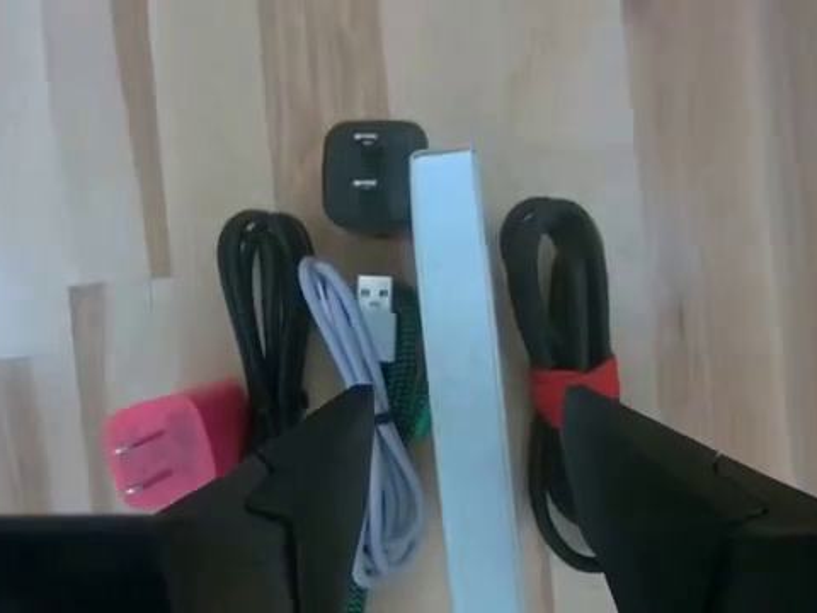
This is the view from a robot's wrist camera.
Question: Which is the closer one to the gripper tips, the long white box at pixel (470, 409) or the pink plug block at pixel (176, 446)?
Answer: It's the long white box.

Question: In the direction the fingers point, how far is the small black adapter at pixel (375, 174) ahead of the jaws? Answer in mm.
Answer: Looks like 76 mm.

Question: does the tool need to go right to center on the small black adapter at pixel (375, 174)
Answer: No.

